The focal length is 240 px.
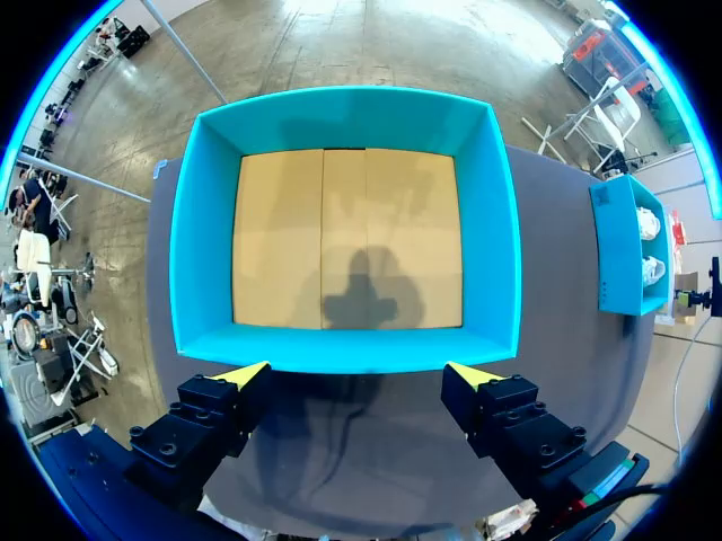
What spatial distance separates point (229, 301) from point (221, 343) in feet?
0.346

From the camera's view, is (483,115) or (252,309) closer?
(483,115)

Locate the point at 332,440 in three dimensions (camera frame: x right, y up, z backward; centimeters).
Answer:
(-4.6, -28.6, -34.3)

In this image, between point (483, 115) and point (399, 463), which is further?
point (399, 463)

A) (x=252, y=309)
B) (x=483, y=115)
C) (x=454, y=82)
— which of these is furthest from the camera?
(x=454, y=82)

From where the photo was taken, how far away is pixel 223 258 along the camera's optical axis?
31.7 centimetres

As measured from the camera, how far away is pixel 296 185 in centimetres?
33.8

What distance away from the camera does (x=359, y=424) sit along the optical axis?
34.3 centimetres

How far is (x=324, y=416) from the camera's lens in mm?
343

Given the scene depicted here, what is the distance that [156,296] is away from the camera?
341 mm

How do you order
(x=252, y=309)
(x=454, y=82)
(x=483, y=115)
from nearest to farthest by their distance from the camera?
(x=483, y=115), (x=252, y=309), (x=454, y=82)

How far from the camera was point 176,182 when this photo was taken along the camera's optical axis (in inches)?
13.54

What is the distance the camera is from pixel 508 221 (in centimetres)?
21.3

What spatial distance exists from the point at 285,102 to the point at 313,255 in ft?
0.705

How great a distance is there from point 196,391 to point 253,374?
0.029m

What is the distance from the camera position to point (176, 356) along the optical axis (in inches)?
13.42

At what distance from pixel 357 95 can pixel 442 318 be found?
323 millimetres

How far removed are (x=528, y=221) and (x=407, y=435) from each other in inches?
17.28

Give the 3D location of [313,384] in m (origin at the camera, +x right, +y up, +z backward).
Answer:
(-0.072, -0.171, -0.343)

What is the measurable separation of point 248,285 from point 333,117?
0.887 feet

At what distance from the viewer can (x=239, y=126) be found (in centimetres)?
25.1

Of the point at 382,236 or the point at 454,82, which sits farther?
the point at 454,82

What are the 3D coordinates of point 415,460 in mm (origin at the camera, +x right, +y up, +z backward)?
(108, -350, -343)
